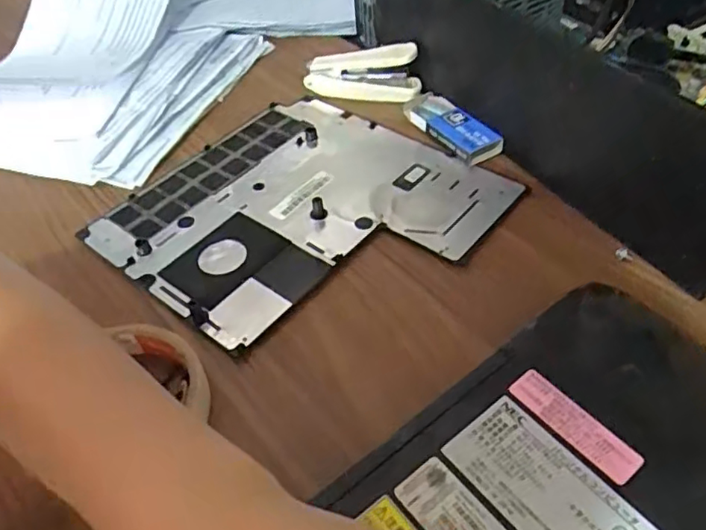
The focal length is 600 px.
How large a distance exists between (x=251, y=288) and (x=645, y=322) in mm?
209

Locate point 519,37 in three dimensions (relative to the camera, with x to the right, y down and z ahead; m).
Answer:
(0.118, -0.162, 0.427)

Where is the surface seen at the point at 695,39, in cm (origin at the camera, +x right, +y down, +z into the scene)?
(26.8, -17.7, 46.9)

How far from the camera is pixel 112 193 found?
438 millimetres

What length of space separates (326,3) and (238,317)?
0.447 meters

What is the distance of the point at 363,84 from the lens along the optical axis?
477mm

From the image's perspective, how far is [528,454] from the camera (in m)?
0.242

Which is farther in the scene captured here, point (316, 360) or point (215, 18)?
point (215, 18)

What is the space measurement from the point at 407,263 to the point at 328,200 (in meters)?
0.080

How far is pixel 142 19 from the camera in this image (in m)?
0.552

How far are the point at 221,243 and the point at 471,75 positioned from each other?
0.228m

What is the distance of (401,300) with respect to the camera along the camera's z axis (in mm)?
337

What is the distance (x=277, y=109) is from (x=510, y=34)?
185 millimetres

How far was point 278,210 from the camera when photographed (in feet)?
1.296

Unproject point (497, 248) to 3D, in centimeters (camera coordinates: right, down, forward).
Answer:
(8.8, -1.0, 36.6)

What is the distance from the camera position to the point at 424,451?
24.5 centimetres

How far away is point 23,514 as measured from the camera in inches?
10.58

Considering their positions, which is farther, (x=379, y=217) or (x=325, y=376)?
(x=379, y=217)

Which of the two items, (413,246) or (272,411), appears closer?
(272,411)

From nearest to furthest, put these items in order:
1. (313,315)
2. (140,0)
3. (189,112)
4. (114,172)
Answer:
(313,315) → (114,172) → (189,112) → (140,0)

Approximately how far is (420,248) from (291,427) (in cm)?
13.5

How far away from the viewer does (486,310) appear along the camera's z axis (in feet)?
1.106

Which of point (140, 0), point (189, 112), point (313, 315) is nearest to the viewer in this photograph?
point (313, 315)
